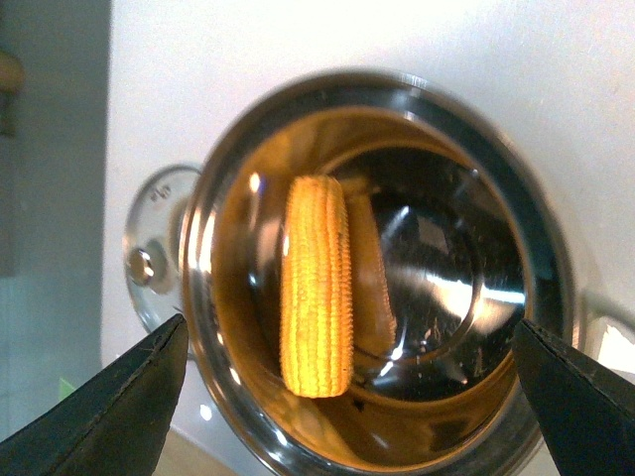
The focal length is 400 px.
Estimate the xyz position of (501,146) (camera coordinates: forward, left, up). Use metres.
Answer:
(0.170, -0.080, 0.042)

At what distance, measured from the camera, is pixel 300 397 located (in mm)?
283

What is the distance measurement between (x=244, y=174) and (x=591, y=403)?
0.23 m

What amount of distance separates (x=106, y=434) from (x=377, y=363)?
0.893ft

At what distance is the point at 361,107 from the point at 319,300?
0.13 metres

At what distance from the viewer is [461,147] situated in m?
0.18

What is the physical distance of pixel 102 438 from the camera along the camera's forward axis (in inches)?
2.64

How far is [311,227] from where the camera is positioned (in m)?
0.27

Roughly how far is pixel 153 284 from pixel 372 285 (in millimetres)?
275

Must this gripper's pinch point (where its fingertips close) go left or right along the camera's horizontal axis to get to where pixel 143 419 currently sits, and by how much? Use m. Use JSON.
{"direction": "left", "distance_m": 0.043}

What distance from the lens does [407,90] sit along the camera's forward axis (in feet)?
0.62

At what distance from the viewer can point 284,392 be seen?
0.929 ft

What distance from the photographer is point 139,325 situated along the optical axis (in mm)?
537

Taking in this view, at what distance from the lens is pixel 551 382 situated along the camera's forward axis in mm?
87

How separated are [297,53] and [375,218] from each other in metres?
0.18

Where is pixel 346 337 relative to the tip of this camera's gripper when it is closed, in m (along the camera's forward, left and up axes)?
(0.175, -0.012, -0.044)

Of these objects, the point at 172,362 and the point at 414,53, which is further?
the point at 414,53

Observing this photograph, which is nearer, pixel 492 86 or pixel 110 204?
pixel 492 86

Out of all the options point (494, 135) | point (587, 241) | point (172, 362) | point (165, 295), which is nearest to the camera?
point (172, 362)

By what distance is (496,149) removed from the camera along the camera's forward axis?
171 millimetres

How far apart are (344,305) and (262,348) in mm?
76

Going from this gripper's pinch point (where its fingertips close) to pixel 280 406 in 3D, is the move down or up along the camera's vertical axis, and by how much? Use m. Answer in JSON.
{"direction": "down", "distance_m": 0.089}

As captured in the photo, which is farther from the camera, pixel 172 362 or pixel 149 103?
pixel 149 103

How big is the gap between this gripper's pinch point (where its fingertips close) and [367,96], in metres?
0.14

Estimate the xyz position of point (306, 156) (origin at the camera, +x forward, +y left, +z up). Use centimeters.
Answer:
(27.2, 0.8, 6.0)

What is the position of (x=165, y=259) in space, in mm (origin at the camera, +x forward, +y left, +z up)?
(457, 177, -19)

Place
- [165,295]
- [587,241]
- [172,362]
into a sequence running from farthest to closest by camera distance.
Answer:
[165,295] → [587,241] → [172,362]
